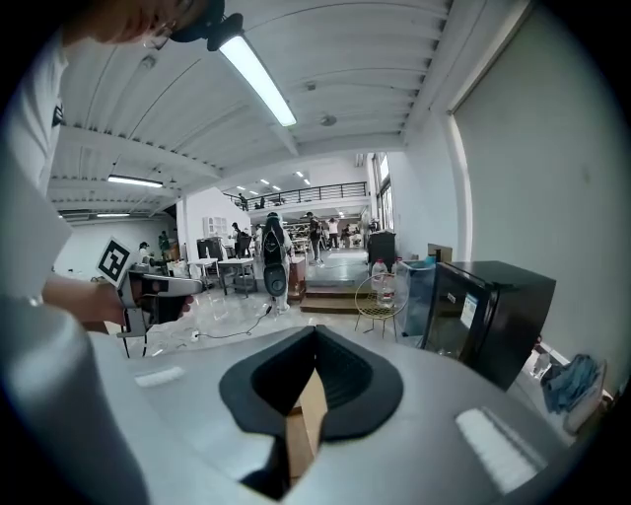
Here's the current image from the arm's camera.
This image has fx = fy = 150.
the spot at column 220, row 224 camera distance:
4.60 metres.
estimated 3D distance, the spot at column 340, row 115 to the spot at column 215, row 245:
4.24 metres.
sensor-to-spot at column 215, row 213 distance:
4.50 metres.
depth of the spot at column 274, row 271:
2.12 metres.
